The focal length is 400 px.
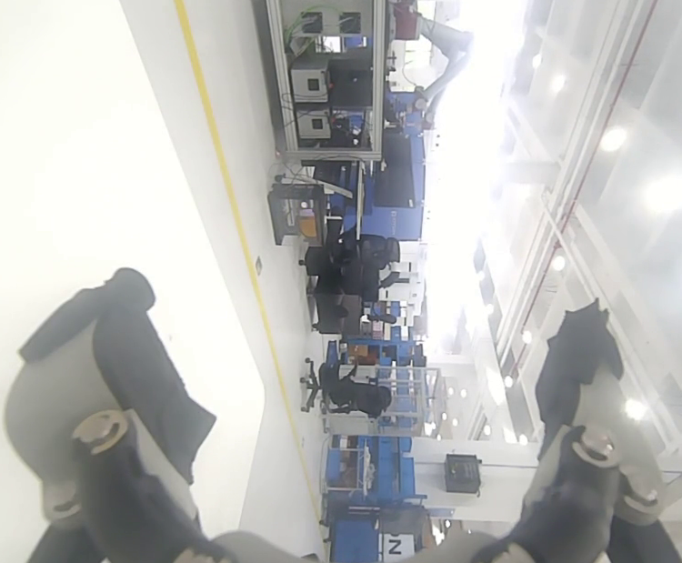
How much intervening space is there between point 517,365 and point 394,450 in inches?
117.52

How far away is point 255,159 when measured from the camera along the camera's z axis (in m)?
2.985

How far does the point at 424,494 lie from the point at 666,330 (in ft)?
14.493

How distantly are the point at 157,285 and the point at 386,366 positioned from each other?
5918 millimetres

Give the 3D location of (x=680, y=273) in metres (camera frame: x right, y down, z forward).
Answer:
(4.312, -0.084, 4.858)

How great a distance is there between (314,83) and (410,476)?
605.3 cm

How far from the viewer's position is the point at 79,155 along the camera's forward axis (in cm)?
38.0

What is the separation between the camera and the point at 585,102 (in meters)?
6.035

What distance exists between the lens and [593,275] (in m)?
6.200

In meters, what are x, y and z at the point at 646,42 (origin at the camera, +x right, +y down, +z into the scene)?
(4.129, -3.186, 5.359)

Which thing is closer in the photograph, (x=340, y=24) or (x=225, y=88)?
(x=225, y=88)

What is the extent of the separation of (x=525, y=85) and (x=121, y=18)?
7.958 meters

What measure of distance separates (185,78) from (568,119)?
21.633ft

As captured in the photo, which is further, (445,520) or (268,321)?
(445,520)

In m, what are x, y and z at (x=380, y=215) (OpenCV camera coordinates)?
(0.411, -0.630, 3.975)

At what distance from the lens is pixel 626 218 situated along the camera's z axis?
224.46 inches

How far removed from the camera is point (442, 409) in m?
7.199

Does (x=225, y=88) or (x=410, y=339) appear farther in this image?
(x=410, y=339)

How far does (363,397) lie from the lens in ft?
16.641

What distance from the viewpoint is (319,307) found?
5573 millimetres

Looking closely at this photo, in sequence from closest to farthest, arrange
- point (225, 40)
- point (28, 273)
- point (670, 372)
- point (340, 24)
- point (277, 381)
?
point (28, 273) → point (225, 40) → point (340, 24) → point (277, 381) → point (670, 372)

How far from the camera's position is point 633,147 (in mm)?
5529

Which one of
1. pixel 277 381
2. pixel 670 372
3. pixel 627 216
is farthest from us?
pixel 627 216
